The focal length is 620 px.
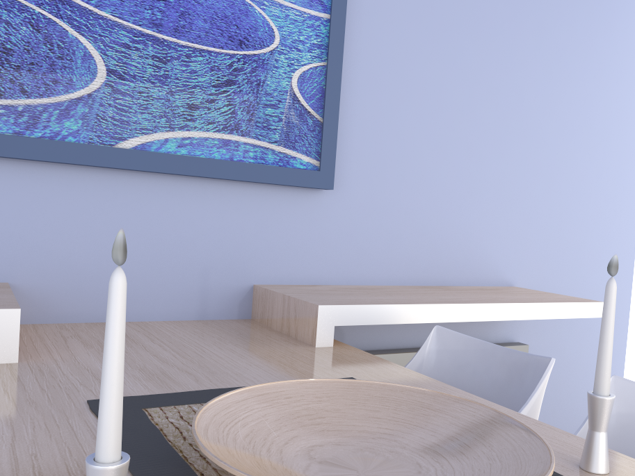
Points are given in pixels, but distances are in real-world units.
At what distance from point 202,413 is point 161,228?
3.91 ft

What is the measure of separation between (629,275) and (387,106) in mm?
1749

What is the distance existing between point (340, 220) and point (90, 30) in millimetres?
1051

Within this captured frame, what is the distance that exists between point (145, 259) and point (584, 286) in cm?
217

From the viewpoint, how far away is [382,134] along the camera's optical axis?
94.0 inches

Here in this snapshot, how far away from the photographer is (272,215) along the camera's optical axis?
2179 millimetres

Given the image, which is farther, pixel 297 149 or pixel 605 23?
pixel 605 23

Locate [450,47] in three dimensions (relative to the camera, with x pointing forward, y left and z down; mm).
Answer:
(2524, -543, -779)

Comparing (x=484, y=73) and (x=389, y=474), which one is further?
(x=484, y=73)

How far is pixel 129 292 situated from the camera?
1.95 metres

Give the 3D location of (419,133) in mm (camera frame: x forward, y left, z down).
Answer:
(2475, -408, -418)

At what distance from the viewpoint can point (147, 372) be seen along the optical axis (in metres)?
1.38

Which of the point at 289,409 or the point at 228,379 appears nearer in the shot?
the point at 289,409

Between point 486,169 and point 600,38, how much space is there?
0.98 metres

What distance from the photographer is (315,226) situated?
2.27 metres

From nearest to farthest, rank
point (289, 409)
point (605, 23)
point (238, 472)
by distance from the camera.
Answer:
point (238, 472) → point (289, 409) → point (605, 23)

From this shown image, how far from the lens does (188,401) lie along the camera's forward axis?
1176 mm

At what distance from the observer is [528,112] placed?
277cm

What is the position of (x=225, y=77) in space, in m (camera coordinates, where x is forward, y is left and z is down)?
(1.99, 0.29, -0.51)

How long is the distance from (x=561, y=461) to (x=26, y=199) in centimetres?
154

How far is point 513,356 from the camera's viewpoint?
1651 mm

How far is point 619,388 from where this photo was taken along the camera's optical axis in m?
1.33

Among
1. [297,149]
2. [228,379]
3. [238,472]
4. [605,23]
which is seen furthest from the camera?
[605,23]
